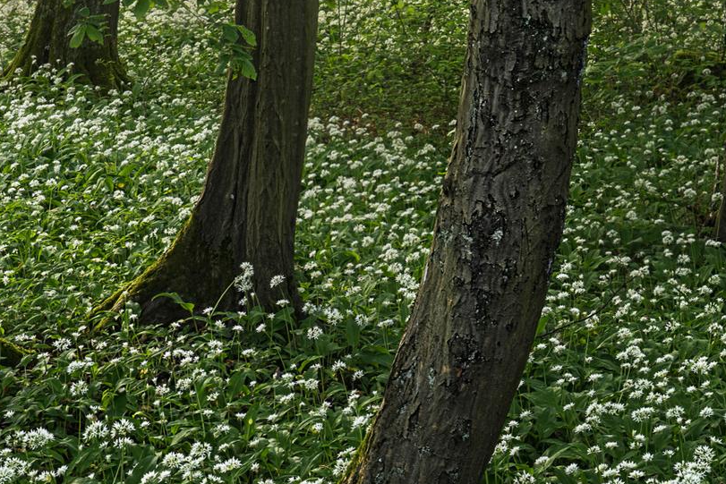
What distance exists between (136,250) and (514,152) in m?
4.36

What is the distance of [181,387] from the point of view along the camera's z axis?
18.5 ft

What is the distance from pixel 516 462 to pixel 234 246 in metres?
2.31

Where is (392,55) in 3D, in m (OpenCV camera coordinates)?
(0.32, -2.04, 12.76)

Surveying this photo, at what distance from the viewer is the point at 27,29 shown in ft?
46.9

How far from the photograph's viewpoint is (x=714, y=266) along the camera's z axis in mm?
8086

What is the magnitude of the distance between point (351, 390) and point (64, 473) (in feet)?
5.34

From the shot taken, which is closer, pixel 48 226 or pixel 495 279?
pixel 495 279

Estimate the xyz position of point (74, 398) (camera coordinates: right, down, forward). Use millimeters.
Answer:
(-1406, 760, 5795)

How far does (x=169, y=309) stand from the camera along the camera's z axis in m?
6.74

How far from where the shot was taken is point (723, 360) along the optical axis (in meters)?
6.47

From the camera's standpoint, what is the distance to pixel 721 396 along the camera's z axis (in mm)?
5912

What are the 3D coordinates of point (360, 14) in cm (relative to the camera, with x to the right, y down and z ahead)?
(-3, -283, 1454)

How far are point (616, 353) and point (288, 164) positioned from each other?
213 centimetres

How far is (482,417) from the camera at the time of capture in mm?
4101

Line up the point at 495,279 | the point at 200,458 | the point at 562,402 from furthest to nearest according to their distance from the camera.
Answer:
the point at 562,402, the point at 200,458, the point at 495,279

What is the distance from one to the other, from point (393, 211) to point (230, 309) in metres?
2.43

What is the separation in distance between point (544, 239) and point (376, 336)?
282 cm

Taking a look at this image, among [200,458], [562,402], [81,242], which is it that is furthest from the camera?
[81,242]

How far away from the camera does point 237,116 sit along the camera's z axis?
6797mm

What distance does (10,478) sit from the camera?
4.63m

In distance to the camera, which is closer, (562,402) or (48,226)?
(562,402)
